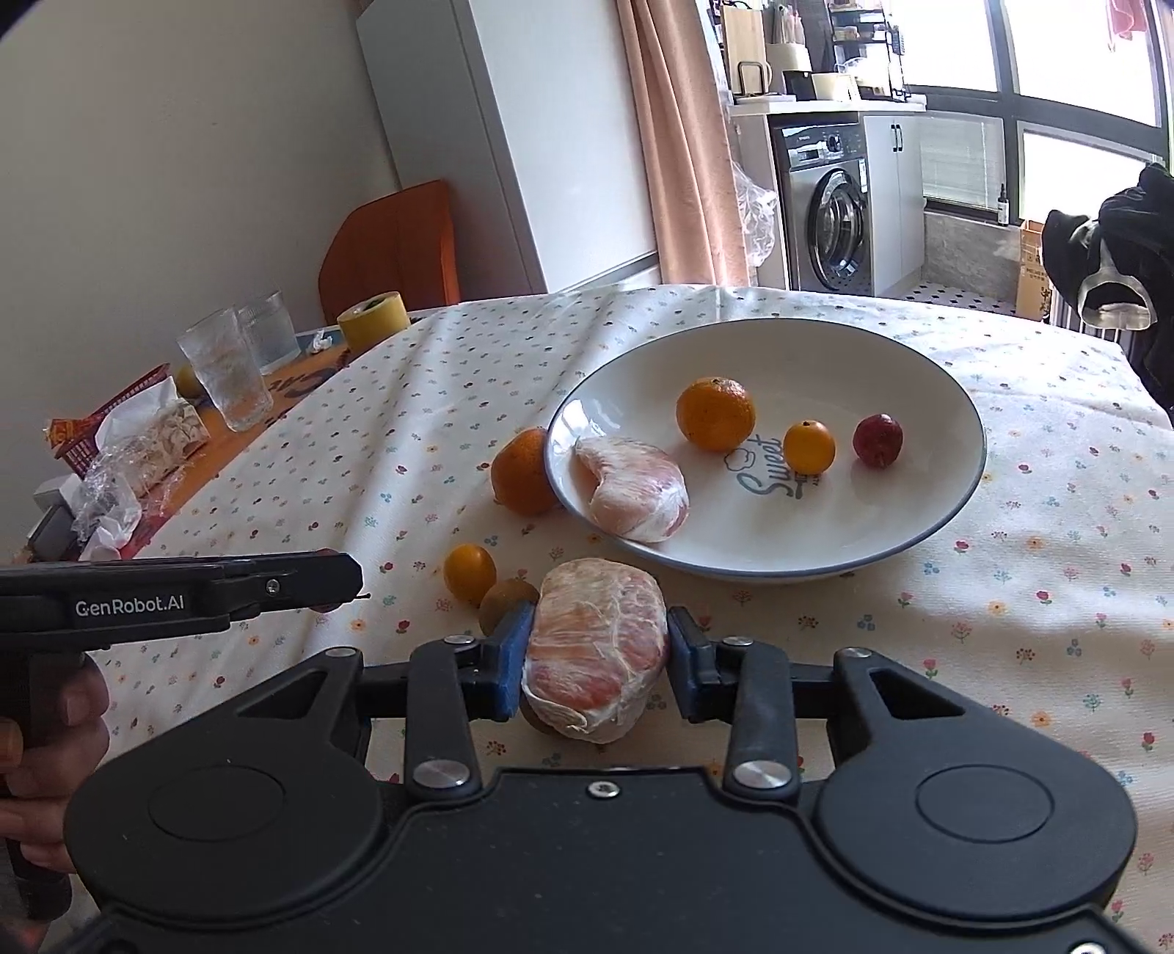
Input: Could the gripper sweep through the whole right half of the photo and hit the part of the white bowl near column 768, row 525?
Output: yes
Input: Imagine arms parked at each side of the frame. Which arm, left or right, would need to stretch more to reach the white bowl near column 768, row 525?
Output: left
